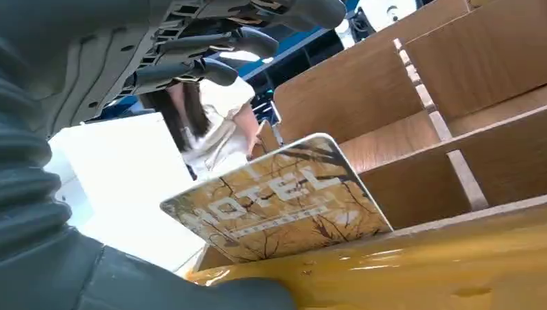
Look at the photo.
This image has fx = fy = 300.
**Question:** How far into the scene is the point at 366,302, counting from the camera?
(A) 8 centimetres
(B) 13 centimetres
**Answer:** A

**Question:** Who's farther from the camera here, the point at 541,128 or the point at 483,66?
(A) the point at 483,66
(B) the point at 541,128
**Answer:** A

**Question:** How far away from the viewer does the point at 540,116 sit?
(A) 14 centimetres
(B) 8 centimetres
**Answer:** B

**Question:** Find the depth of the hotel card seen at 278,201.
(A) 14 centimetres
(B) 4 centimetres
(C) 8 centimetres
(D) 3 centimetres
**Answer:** C

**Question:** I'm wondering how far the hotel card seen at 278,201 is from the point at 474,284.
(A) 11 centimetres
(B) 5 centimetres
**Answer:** B

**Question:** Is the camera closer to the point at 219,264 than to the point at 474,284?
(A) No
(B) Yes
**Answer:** A

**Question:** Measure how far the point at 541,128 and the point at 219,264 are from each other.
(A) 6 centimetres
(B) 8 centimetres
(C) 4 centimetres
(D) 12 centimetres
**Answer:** D

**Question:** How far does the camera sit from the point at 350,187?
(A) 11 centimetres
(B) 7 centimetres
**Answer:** B

